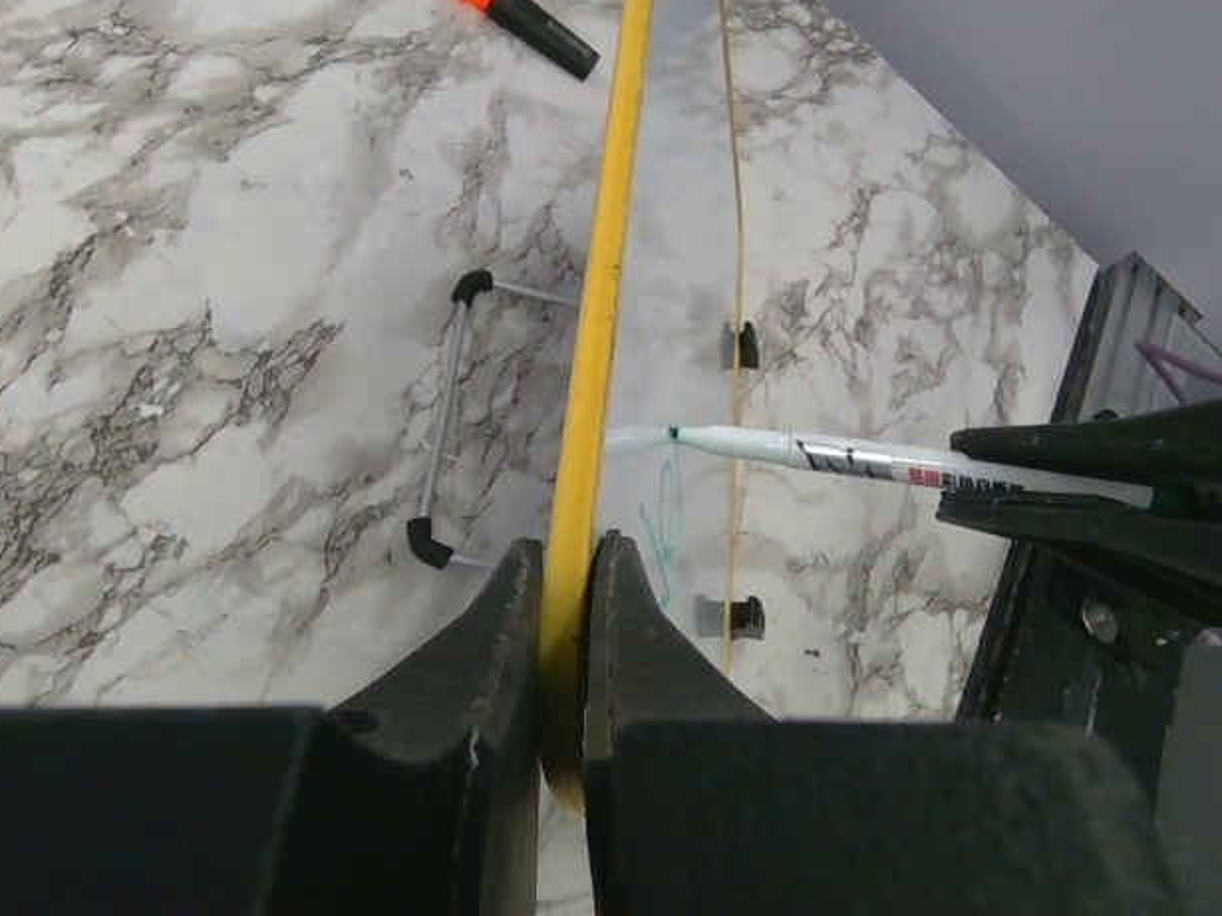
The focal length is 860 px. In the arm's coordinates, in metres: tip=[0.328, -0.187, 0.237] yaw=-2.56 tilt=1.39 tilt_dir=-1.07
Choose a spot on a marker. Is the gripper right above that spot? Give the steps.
Marker: pixel (825, 454)
Going straight down, the gripper lands at: (354, 756)
Gap right in the picture: about 0.080 m
Gap up in the picture: about 0.050 m
Picture right, in the arm's axes = (cos(yaw), sin(yaw)) = (cos(-2.56), sin(-2.56)) = (-0.836, -0.549)
Picture up, in the arm's axes = (-sin(yaw), cos(yaw)) = (0.549, -0.836)
Move = gap right * picture right + gap up * picture up = 0.080 * (-0.836, -0.549) + 0.050 * (0.549, -0.836) = (-0.039, -0.086) m
Goal = tip + move = (0.328, -0.187) + (-0.039, -0.086) = (0.289, -0.273) m
Length of the move = sqrt((-0.039)^2 + (-0.086)^2) = 0.094 m
Lined up (within 0.02 m)? 0.094 >= 0.02, so no
